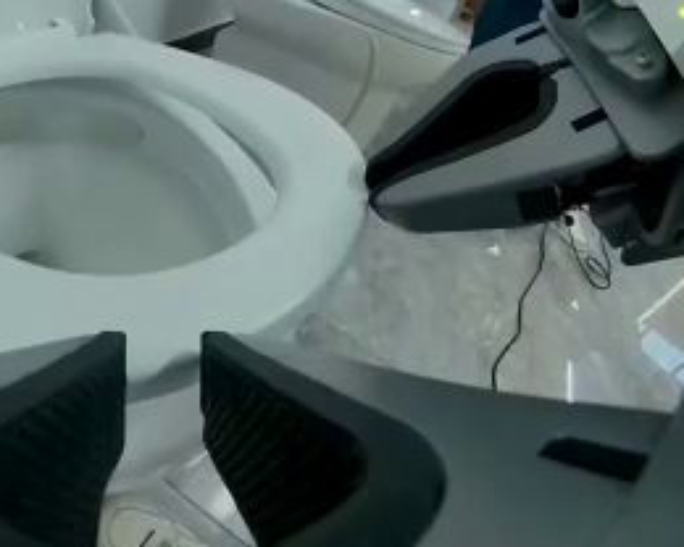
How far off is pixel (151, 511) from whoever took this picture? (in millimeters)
About 524 mm.
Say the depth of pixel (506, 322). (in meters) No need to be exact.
About 1.09 m.
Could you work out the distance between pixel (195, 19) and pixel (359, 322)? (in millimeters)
About 1127 mm.
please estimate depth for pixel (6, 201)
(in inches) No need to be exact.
About 13 in.
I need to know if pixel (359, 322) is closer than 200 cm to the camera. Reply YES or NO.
YES.
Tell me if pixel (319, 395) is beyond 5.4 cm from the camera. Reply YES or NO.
YES.
